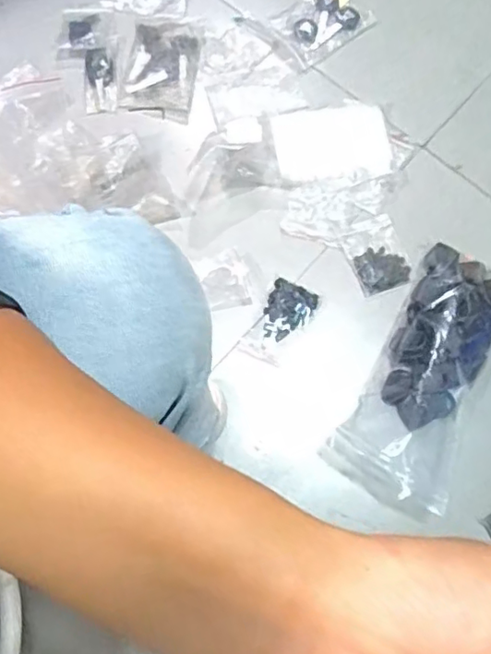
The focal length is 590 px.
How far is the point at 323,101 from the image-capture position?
0.761 m

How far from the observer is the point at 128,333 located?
0.222 meters

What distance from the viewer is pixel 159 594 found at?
15.7cm

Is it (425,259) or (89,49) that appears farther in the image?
(89,49)

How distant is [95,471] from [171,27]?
76.0 centimetres

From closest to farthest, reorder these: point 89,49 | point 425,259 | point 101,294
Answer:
point 101,294 → point 425,259 → point 89,49

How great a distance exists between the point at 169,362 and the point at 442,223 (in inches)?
22.36

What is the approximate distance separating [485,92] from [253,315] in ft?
1.424

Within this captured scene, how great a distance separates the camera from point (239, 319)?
683 mm

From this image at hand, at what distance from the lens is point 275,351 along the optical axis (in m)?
0.682

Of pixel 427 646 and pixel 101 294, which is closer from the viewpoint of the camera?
pixel 427 646

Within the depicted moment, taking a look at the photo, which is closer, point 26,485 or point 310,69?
point 26,485

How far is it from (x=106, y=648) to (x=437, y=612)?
54.6 cm

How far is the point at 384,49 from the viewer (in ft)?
2.577

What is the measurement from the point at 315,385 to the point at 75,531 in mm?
527

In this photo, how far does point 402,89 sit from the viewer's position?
778 mm

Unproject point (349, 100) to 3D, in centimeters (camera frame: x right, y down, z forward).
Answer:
(13.4, -29.3, 75.2)

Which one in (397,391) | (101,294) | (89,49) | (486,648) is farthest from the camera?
(89,49)

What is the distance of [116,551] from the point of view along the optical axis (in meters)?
0.158

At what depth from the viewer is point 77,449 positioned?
0.167 metres

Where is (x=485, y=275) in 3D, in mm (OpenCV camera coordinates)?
(267, -58, 653)

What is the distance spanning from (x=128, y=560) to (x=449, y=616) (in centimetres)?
8.2

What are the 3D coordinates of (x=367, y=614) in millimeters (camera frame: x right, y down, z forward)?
(30, 71, 148)
